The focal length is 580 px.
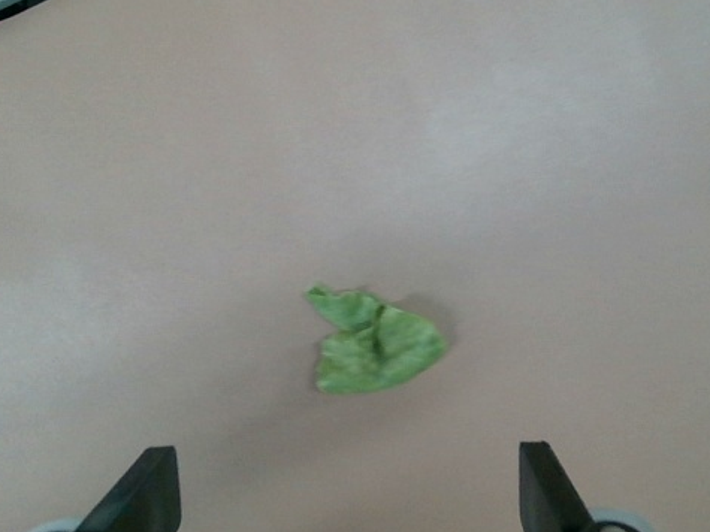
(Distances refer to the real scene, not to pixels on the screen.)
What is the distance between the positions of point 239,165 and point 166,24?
13.7 cm

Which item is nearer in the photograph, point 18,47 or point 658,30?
point 658,30

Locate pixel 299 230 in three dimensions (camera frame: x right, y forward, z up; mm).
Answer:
(-48, 510, 31)

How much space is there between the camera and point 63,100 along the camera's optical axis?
518 mm

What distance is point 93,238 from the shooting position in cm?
53.1

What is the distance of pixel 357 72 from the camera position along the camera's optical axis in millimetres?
488

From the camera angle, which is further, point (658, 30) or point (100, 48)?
point (100, 48)

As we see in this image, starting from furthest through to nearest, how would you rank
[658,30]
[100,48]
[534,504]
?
1. [100,48]
2. [658,30]
3. [534,504]

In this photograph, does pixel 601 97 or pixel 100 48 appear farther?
pixel 100 48

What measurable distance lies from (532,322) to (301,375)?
211mm

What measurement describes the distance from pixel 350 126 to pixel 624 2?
9.87 inches

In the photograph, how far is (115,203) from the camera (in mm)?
525

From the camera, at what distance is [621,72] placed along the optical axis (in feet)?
1.523

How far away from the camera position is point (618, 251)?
1.586 feet

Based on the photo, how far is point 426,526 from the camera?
53.2 cm

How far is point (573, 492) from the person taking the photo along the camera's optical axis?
0.123 meters

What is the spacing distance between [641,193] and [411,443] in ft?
0.974

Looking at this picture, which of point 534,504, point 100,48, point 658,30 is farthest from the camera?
point 100,48

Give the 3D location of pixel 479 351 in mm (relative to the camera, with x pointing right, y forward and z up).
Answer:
(109, 507, -75)

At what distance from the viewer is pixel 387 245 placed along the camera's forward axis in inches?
19.83

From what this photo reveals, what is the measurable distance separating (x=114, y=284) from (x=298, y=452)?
225mm

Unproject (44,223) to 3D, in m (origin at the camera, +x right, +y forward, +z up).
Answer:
(-0.279, 0.534, 0.039)

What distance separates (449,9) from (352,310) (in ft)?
0.886
